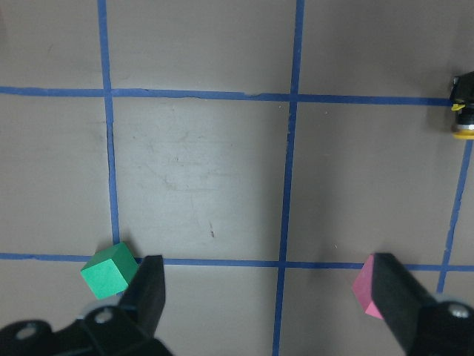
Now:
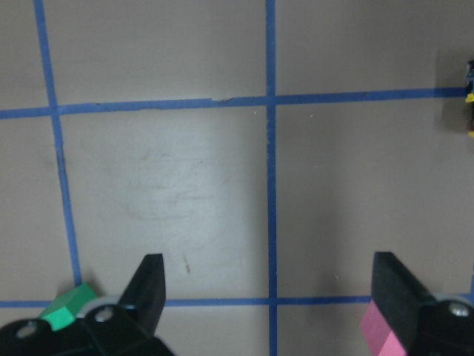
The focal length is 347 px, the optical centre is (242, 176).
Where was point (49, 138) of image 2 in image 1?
[102, 116]
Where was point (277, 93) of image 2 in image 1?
[299, 92]
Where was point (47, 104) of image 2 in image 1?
[102, 87]
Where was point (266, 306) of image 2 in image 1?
[276, 268]
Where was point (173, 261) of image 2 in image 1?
[201, 226]
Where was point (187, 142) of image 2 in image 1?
[221, 127]
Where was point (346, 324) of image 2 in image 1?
[339, 286]
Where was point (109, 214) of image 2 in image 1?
[148, 185]
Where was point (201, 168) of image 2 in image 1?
[231, 150]
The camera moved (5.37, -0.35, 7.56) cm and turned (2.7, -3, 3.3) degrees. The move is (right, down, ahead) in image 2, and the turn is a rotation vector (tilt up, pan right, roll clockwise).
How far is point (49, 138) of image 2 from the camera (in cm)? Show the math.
Same point in image 1: (102, 116)
Lens distortion: small
Without the rotation = (102, 116) rotated by (-2.7, 3, -3.3) degrees = (121, 141)
Parallax in x = 121 − 49 = 72 px
Pixels from centre = 121 − 242 = -121 px
Depth = (focal length × move right − pixels from centre × move ahead) ÷ parallax = (347 × 5.37 − (-121) × 7.56) ÷ 72 = (1863.39 − (-914.76)) ÷ 72 = 2778.15 ÷ 72 = 38.6 cm
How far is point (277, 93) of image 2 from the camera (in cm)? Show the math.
Same point in image 1: (299, 92)
Lens distortion: small
Without the rotation = (299, 92) rotated by (-2.7, 3, -3.3) degrees = (313, 105)
Parallax in x = 313 − 277 = 36 px
Pixels from centre = 313 − 242 = 71 px
Depth = (focal length × move right − pixels from centre × move ahead) ÷ parallax = (347 × 5.37 − 71 × 7.56) ÷ 36 = (1863.39 − 536.76) ÷ 36 = 1326.63 ÷ 36 = 36.9 cm
